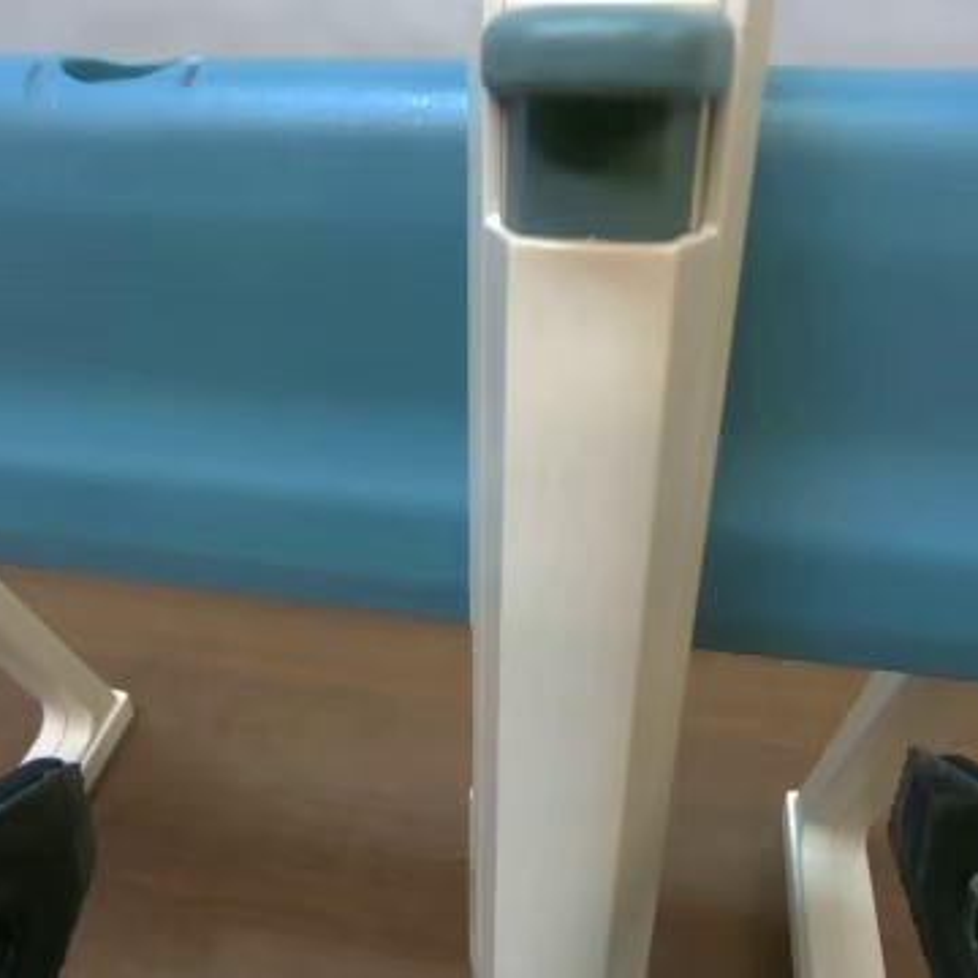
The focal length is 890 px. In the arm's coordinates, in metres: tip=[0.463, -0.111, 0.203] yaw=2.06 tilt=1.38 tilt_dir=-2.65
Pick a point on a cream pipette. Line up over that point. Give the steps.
Cream pipette: pixel (599, 544)
Where the gripper would land: (500, 847)
Offset right in the picture ≈ 0.010 m
Offset up in the picture ≈ 0.013 m
Picture right, in the arm's axes = (cos(yaw), sin(yaw)) = (cos(2.06), sin(2.06)) = (-0.470, 0.883)
Picture up, in the arm's axes = (-sin(yaw), cos(yaw)) = (-0.883, -0.470)
Move = offset right · picture right + offset up · picture up = 0.010 · (-0.470, 0.883) + 0.013 · (-0.883, -0.470) = (-0.016, 0.003) m
Goal = tip + move = (0.463, -0.111) + (-0.016, 0.003) = (0.447, -0.108) m
Distance to move = √((-0.016)² + 0.003²) = 0.016 m
Lined up before the move (within 0.02 m)? 0.016 < 0.02, so yes
